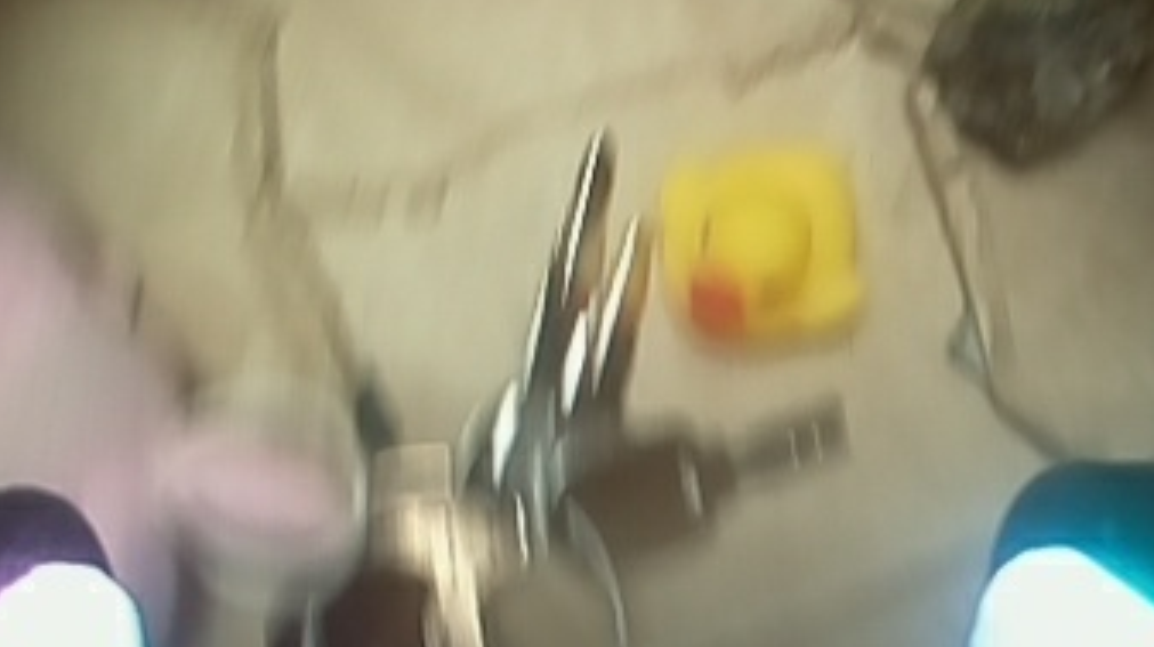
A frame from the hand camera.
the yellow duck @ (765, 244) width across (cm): 3
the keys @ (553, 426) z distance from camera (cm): 19
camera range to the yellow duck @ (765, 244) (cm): 17
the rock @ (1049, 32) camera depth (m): 0.17
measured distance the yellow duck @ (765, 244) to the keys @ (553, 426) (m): 0.05
